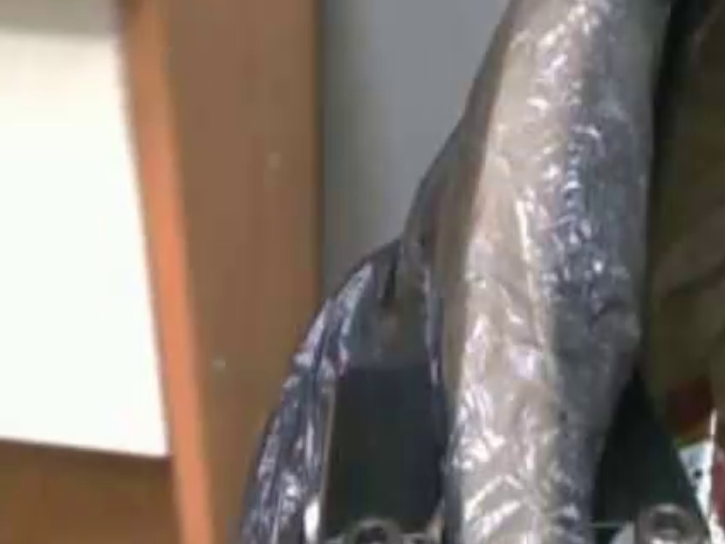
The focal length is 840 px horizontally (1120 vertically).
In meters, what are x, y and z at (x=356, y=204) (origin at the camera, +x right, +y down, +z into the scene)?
(-0.004, -0.039, 0.658)

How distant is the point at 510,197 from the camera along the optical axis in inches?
4.43

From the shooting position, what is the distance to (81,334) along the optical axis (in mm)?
297

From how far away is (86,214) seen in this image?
27.0 cm

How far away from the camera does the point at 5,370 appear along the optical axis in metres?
0.307

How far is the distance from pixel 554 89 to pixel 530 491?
4.2 centimetres

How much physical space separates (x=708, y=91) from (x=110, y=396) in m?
0.222

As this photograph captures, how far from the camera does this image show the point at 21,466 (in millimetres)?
613

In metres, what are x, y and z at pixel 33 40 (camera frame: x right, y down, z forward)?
(-0.092, -0.048, 0.239)

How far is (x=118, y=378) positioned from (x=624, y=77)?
0.232 metres

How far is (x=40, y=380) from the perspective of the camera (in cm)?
30.9

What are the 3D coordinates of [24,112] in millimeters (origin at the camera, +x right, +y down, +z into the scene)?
(-99, -35, 251)

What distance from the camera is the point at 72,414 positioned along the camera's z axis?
1.042 feet

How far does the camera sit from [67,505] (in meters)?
0.591

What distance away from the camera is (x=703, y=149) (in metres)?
0.198

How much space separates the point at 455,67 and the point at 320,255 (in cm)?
15.9
